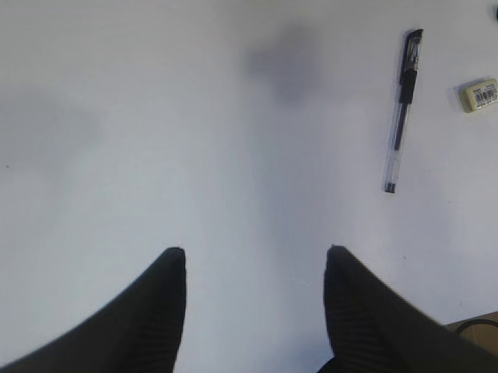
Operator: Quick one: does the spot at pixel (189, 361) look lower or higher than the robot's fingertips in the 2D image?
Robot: lower
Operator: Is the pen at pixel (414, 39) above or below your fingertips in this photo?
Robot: above
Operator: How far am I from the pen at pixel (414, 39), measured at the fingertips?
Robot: 31.4 cm
